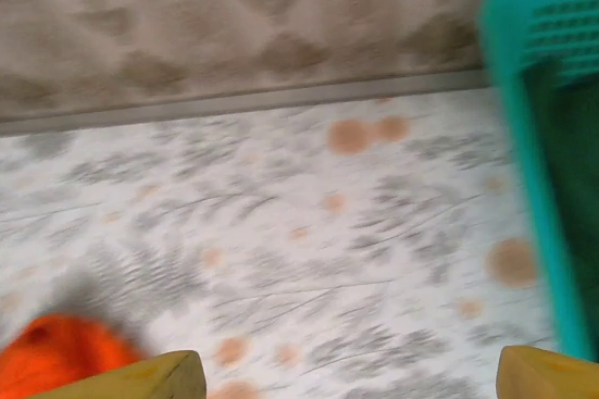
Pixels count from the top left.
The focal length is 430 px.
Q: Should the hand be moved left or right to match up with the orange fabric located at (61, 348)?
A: left
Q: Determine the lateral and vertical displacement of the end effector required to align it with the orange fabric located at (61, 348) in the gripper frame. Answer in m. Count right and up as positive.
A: [-0.21, -0.16]
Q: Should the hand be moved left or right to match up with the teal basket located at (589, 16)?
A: right
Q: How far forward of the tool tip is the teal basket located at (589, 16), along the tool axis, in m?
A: 0.28
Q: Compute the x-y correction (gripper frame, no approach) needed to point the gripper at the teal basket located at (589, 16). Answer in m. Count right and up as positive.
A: [0.19, 0.07]
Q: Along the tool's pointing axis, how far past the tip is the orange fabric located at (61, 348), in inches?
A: 7
